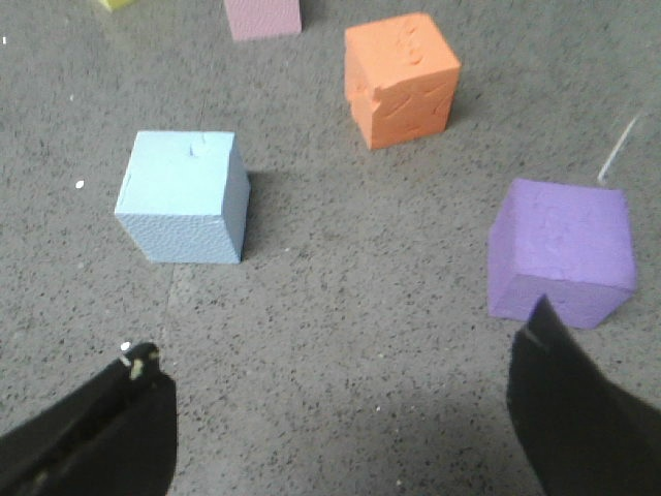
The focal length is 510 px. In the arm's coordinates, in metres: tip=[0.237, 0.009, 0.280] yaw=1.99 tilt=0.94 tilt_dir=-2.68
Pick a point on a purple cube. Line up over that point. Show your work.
Purple cube: at (561, 247)
Where the gripper would land: (362, 484)
Offset right in the image ≈ 0.107 m
Offset up in the image ≈ 0.099 m
Image right, in the arm's axes = (cos(yaw), sin(yaw)) = (cos(1.99), sin(1.99)) = (-0.407, 0.913)
Image up, in the arm's axes = (-sin(yaw), cos(yaw)) = (-0.913, -0.407)
Move = offset right × image right + offset up × image up = 0.107 × (-0.407, 0.913) + 0.099 × (-0.913, -0.407) = (-0.134, 0.057) m
Target = tip + move = (0.237, 0.009) + (-0.134, 0.057) = (0.103, 0.066) m
Length of the move = √((-0.134)² + 0.057²) = 0.146 m
Lined up before moving (within 0.02 m)? 0.146 ≥ 0.02, so no
